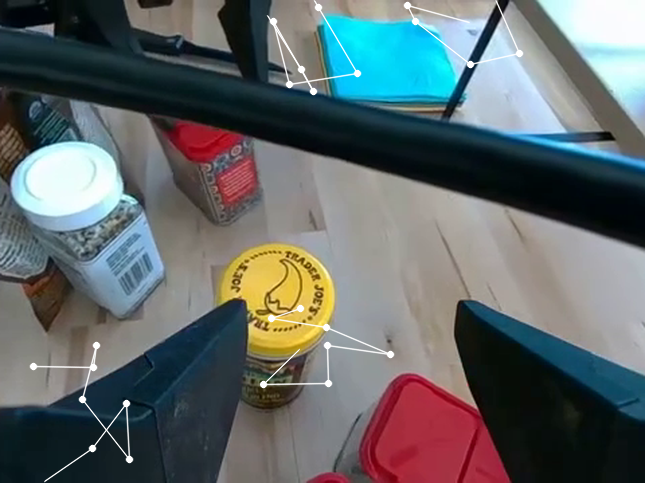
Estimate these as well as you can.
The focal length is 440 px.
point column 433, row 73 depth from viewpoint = 17 inches
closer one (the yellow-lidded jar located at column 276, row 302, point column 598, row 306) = the yellow-lidded jar located at column 276, row 302
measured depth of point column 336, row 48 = 17 inches
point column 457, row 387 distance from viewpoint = 11 inches
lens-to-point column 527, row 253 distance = 14 inches
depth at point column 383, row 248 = 13 inches
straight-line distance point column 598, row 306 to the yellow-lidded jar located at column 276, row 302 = 11 inches
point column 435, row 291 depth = 12 inches
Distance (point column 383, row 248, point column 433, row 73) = 8 inches
